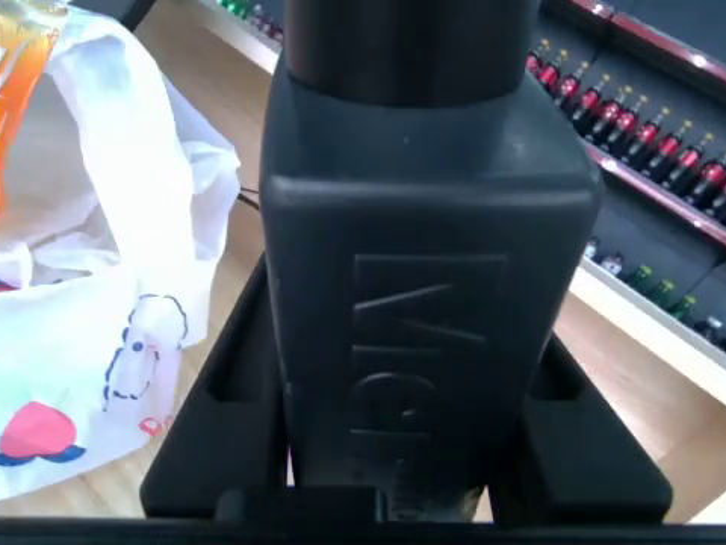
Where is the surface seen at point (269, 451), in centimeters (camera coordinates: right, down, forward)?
(-1.3, 2.6, 7.1)

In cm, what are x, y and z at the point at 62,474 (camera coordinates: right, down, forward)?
(-11.9, 8.0, 19.2)

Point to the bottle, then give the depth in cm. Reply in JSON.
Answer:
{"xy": [688, 164], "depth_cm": 157.8}

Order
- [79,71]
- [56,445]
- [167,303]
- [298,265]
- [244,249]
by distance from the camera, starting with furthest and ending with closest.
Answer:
[244,249] → [79,71] → [167,303] → [56,445] → [298,265]

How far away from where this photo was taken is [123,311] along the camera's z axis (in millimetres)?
223

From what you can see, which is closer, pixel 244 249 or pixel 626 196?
pixel 244 249

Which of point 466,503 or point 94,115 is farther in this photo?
point 94,115

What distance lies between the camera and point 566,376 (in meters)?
0.088

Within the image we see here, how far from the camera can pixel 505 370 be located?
6.6cm

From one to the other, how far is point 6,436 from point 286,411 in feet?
0.550

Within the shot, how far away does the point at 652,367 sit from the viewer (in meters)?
0.433

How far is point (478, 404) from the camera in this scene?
0.071 m

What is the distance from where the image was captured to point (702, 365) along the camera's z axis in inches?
13.43

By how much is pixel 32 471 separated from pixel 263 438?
0.538 ft

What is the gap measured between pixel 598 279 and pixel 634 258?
5.474 ft

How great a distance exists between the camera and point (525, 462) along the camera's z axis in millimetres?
75

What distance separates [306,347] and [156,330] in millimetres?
206

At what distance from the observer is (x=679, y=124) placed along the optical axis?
64.57 inches
